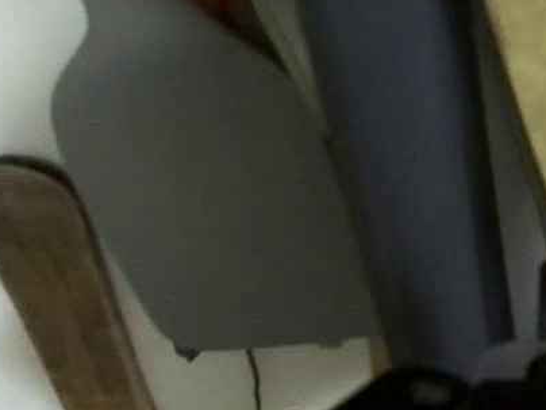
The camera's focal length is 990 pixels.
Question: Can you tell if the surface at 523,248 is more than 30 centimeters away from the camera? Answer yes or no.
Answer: no

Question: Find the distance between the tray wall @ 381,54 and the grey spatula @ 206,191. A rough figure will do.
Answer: approx. 7 centimeters

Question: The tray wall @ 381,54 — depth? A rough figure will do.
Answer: approx. 16 centimeters

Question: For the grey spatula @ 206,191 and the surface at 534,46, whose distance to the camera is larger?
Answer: the grey spatula @ 206,191

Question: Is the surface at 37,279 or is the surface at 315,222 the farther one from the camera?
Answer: the surface at 37,279

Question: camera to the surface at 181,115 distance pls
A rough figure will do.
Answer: approx. 20 centimeters

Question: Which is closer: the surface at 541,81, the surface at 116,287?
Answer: the surface at 541,81

